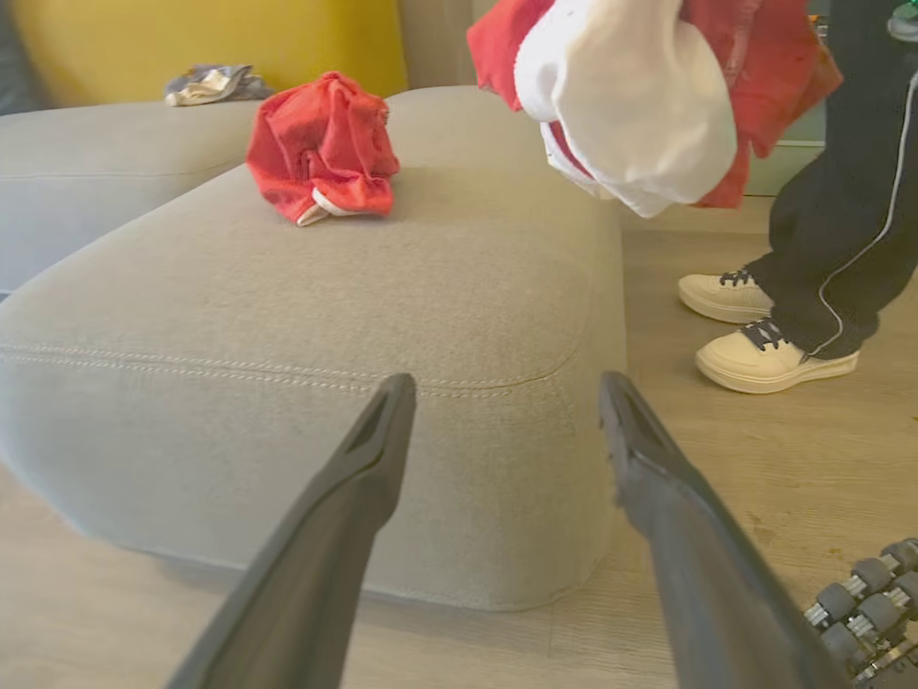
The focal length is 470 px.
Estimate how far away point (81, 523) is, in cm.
43.5
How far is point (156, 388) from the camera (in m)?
0.33
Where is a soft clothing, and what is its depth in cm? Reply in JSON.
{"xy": [321, 161], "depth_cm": 39.7}
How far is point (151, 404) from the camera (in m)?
0.33
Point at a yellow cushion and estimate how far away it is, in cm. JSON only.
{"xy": [109, 46], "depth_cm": 111.5}
